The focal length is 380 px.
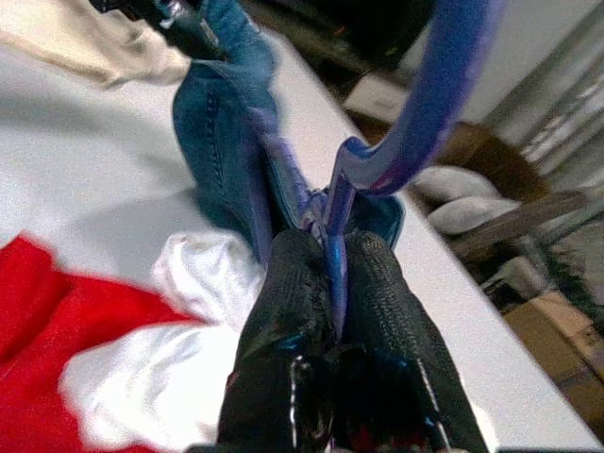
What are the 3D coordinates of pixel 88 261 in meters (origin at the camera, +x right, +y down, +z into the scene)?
(-0.182, 0.033, 0.330)

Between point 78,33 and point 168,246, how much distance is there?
16.61 inches

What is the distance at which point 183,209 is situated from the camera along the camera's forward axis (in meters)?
0.435

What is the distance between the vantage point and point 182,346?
0.842 feet

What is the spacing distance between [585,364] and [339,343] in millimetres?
1302

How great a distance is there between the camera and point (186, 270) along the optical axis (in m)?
0.320

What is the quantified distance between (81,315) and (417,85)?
303mm

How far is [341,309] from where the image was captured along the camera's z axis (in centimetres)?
6.9

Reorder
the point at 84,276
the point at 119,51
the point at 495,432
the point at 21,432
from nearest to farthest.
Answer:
the point at 21,432
the point at 84,276
the point at 495,432
the point at 119,51

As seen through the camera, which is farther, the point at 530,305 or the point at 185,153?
the point at 530,305

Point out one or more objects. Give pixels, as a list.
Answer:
- purple hanger (415, 132)

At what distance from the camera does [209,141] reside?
1.171ft

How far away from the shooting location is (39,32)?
0.519 meters

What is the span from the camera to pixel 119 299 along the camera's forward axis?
31.3 centimetres

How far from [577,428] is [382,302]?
662 millimetres

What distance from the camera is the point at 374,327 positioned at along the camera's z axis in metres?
0.062

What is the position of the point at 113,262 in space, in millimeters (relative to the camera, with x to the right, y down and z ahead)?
(-165, 35, 342)

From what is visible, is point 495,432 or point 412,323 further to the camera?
point 495,432
